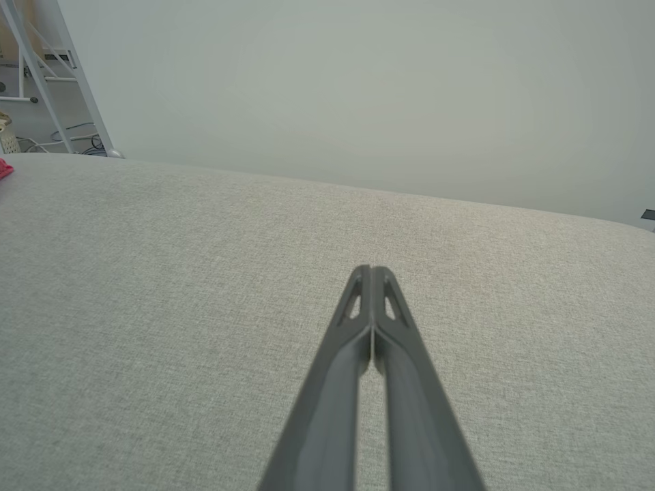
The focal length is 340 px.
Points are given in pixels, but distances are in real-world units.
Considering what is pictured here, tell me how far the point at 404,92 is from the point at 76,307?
0.53 m

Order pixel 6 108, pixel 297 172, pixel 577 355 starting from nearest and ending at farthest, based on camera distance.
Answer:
pixel 577 355 → pixel 297 172 → pixel 6 108

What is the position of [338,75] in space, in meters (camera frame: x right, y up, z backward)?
(0.020, 0.294, -0.573)

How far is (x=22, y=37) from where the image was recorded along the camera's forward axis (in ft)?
3.82

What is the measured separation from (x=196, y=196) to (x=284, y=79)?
0.32 metres

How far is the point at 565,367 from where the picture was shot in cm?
23.1

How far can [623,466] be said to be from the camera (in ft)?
0.59

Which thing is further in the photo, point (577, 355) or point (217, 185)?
point (217, 185)

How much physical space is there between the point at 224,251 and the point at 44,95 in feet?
4.79

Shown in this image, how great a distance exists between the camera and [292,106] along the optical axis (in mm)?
633

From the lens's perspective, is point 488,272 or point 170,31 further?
point 170,31

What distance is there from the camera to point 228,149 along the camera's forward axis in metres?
0.73

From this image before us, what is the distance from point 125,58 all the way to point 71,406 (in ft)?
2.26

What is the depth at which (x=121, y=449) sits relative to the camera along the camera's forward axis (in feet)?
0.66

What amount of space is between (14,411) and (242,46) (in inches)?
23.15

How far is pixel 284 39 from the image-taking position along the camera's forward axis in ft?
1.84

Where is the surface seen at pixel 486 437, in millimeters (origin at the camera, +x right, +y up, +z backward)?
(99, -120, -198)

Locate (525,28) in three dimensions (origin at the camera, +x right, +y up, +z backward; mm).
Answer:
(288, 318, -452)

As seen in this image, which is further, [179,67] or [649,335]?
[179,67]

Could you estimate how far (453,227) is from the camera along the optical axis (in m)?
0.38

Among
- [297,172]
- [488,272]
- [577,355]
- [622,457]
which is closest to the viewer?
[622,457]

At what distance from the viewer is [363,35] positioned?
1.718 feet

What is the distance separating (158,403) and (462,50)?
58.0 cm
